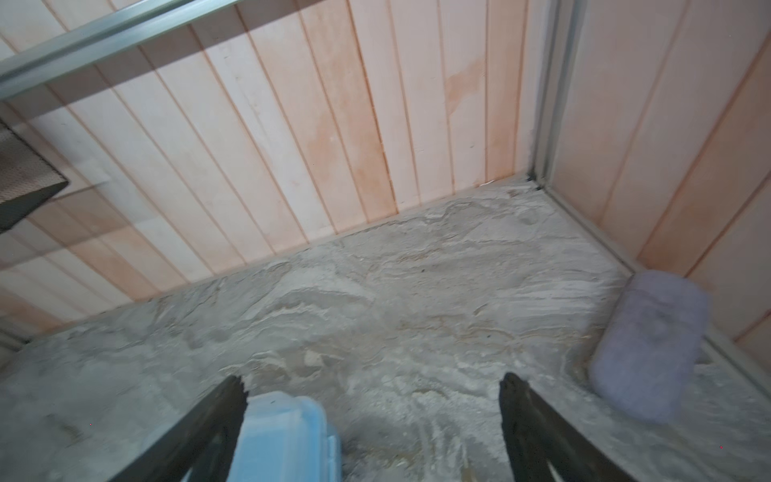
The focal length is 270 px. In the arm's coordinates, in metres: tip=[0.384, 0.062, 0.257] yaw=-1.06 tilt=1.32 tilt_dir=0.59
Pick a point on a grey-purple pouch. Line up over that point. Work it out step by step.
Grey-purple pouch: at (651, 350)
Going straight down, the gripper lands: below the picture
Offset right in the picture: about 0.213 m
Offset up in the picture: about 0.080 m
Picture right, in the arm's axes = (cos(yaw), sin(yaw)) = (cos(-1.06), sin(-1.06)) = (0.489, -0.872)
Picture up, in the arm's axes = (-sin(yaw), cos(yaw)) = (0.872, 0.489)
Move = offset right * picture right + offset up * picture up = 0.213 * (0.489, -0.872) + 0.080 * (0.872, 0.489) = (0.174, -0.147) m
Goal = tip + move = (0.384, 0.062) + (0.174, -0.147) = (0.558, -0.085) m
Distance to move = sqrt(0.174^2 + (-0.147)^2) = 0.228 m
Lined up already (within 0.02 m)? 0.228 >= 0.02, so no
